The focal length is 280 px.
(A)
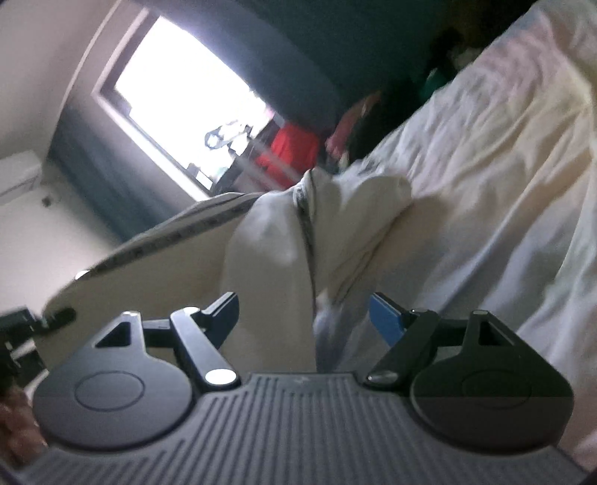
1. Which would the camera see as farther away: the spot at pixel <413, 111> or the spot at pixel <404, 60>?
The spot at pixel <404, 60>.
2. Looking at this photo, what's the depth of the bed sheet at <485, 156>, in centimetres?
Roughly 28.1 cm.
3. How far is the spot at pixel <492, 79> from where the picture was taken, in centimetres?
Roughly 37.8 cm.
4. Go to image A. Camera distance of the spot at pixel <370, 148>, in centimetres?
Roughly 106.2 cm.
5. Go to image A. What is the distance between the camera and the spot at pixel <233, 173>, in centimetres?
Roughly 183.1 cm.
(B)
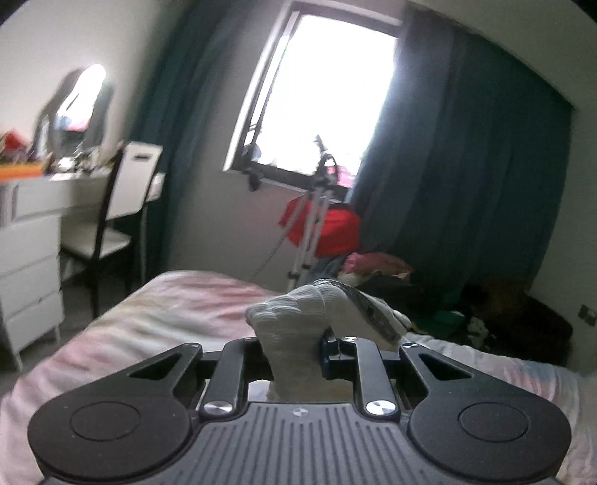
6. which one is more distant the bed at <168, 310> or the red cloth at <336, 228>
The red cloth.
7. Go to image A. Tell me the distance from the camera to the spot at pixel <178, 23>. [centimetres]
Roughly 123.2 cm.
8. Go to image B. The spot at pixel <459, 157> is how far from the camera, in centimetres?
Roughly 143.7 cm.
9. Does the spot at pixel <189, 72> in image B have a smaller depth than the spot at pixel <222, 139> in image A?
No.
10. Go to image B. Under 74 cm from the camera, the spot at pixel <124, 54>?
No.
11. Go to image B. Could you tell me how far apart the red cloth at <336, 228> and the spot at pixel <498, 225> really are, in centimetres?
Roughly 117.2 cm.
